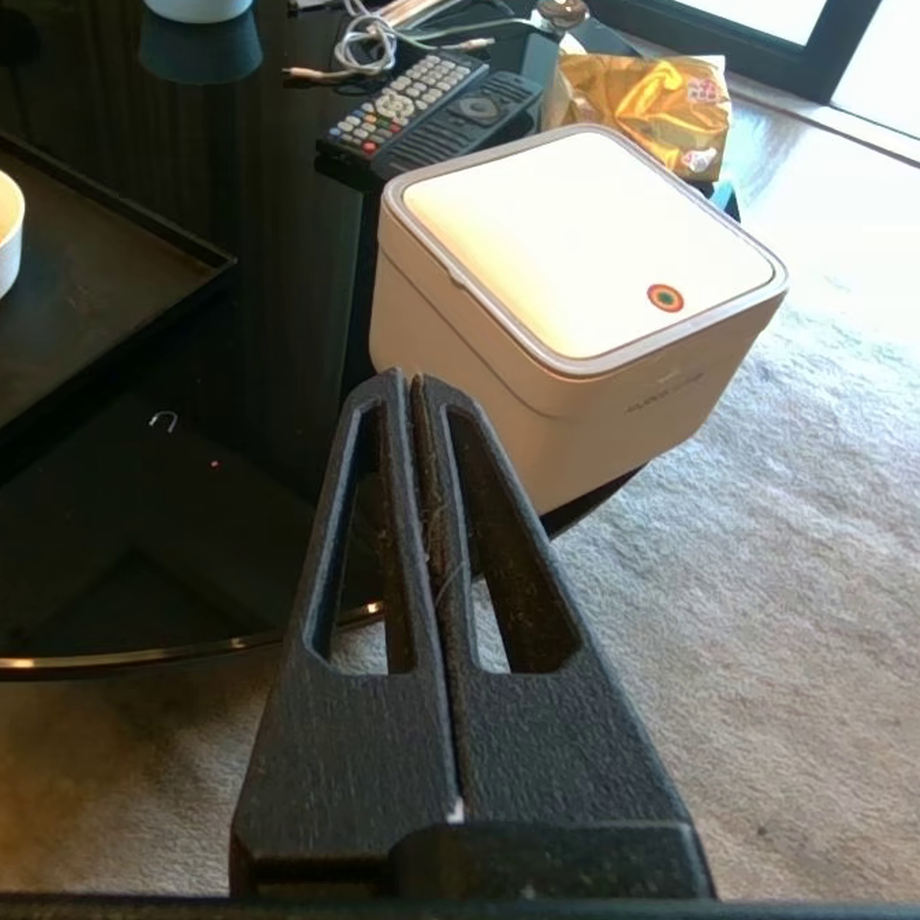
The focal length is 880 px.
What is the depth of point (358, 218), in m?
0.620
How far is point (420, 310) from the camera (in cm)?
43.2
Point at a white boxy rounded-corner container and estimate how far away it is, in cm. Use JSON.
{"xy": [577, 293], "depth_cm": 39.9}
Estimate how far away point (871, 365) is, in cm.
125.4
